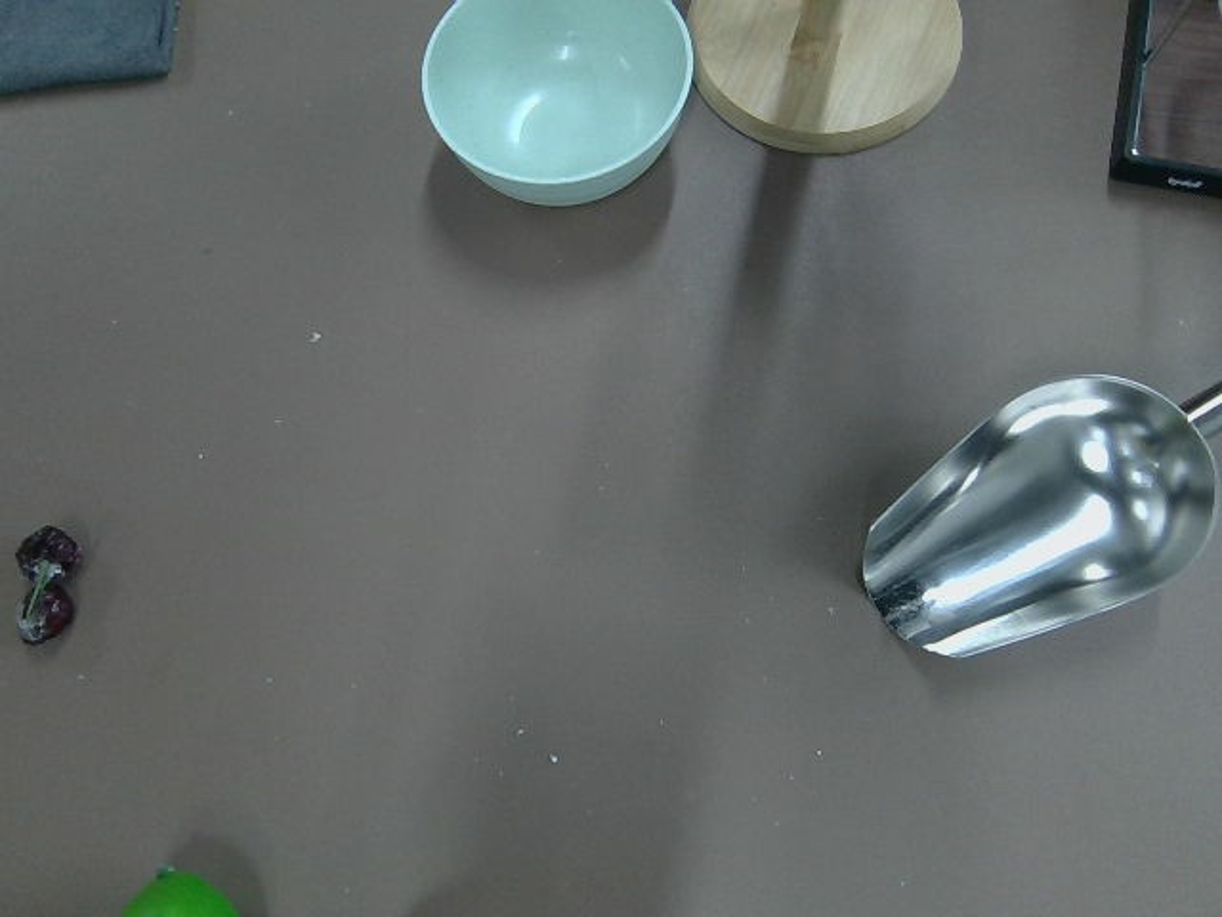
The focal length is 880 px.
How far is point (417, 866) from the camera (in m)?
0.390
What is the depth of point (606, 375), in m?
0.450
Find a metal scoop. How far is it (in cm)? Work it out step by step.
Pixel: (1072, 505)
Edge pixels: (1014, 399), (1086, 615)
Apparent span = sqrt((1086 - 1014)**2 + (615 - 399)**2) = 228 px
Physical span ~ 9.7 cm
Distance = focal length * physical span / apparent span = 880 * 9.7 / 228 = 37.4 cm
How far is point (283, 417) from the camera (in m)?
0.456
